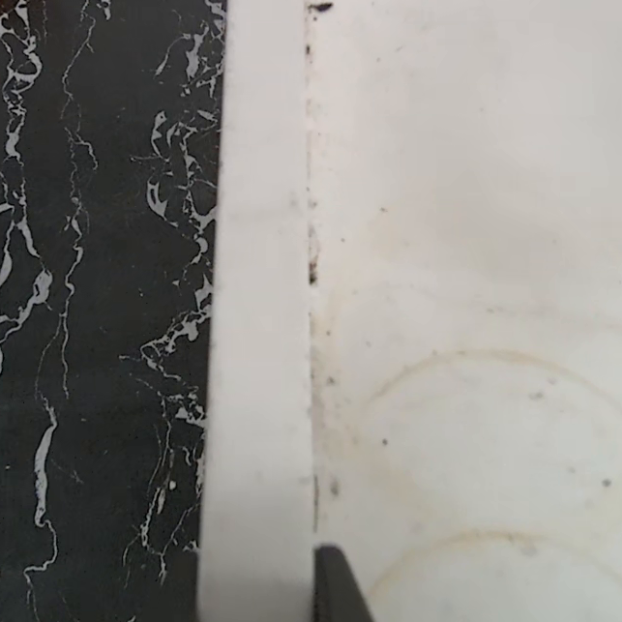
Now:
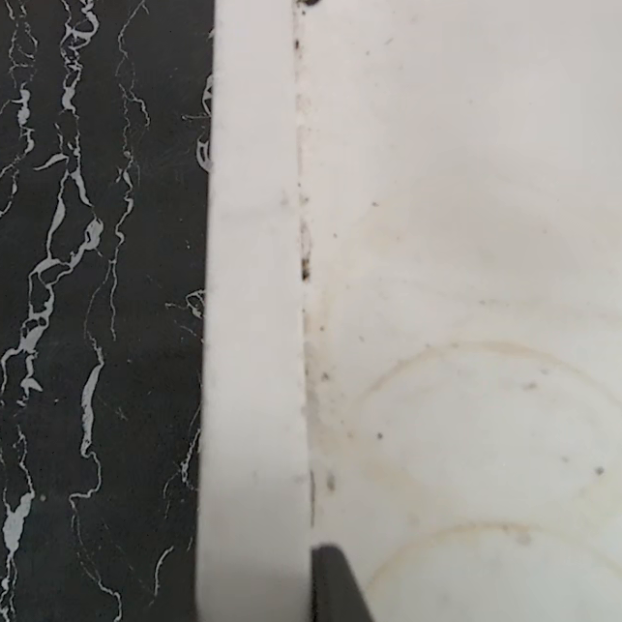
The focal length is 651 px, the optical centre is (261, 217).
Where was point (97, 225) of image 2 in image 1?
[46, 277]
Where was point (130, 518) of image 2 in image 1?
[89, 590]
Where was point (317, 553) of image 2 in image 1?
on the gripper
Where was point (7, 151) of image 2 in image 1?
out of view
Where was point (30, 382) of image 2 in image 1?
out of view
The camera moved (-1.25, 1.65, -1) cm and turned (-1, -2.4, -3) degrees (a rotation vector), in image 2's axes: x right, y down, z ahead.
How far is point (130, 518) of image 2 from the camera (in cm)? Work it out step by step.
In image 1: (89, 590)
Lens distortion: small, but non-square pixels can throw off triangulation
Depth: about 34.7 cm
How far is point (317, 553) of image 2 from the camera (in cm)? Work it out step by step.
In image 1: it moves with the camera, so can't triangulate
Depth: about 8.9 cm
